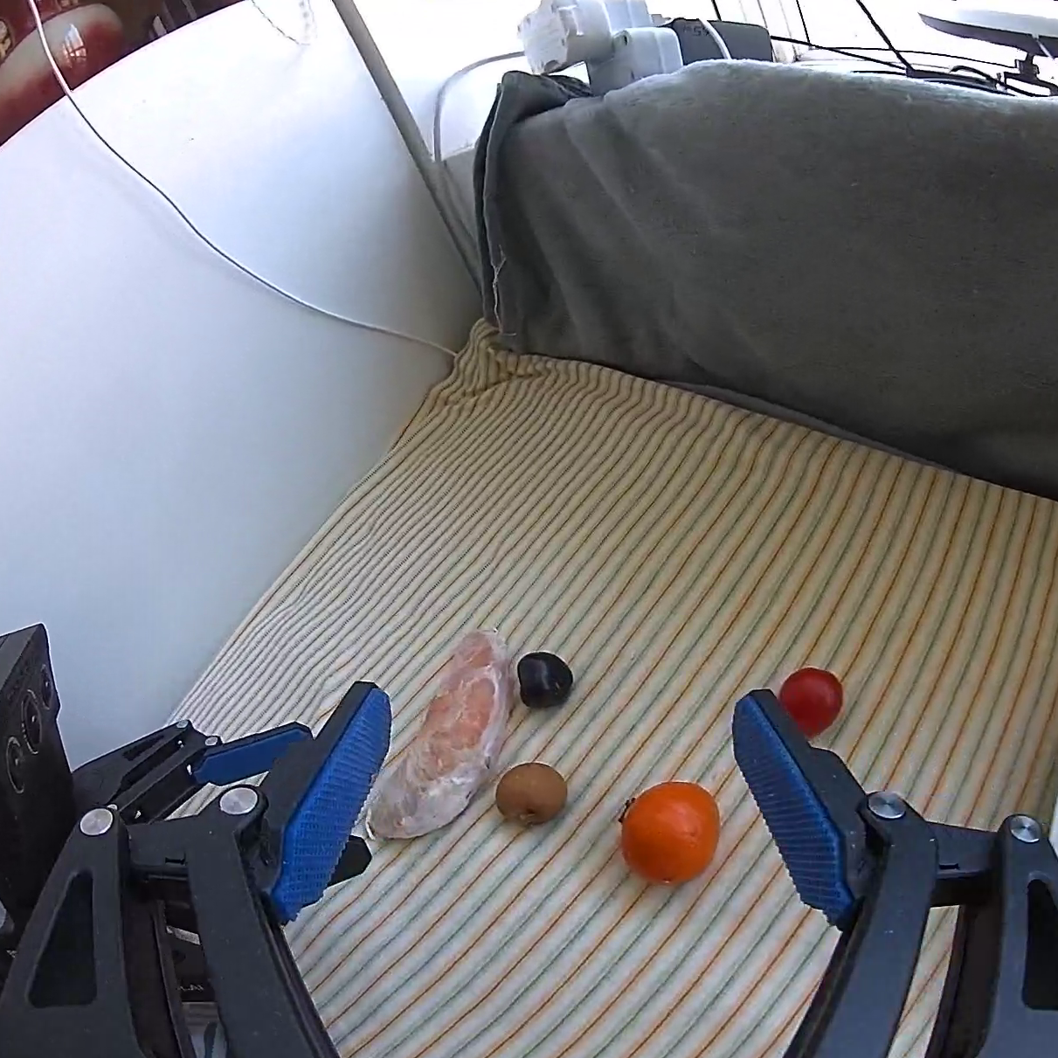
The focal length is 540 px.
For this image, determine the depth of the red cherry tomato. [cm]

17.3

Give the 3D distance separating the grey cushion seen at x=903, y=245 and the peeled pomelo segment seen at x=447, y=761. [cm]

27.8

I want the one farther from the camera, the dark grape or the brown longan.

dark grape

width of the dark grape? [cm]

2.4

Compute the depth of the grey cushion in camera coordinates. [cm]

15.5

